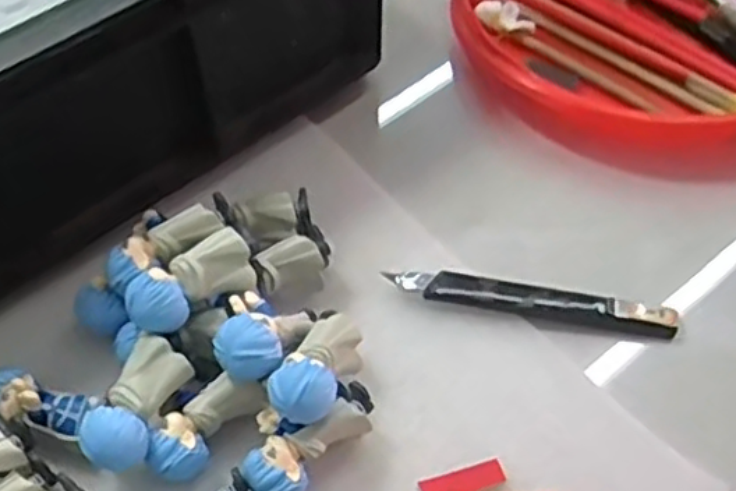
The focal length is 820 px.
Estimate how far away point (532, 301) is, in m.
0.398
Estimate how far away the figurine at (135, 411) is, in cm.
34.6
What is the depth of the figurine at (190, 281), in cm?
35.6
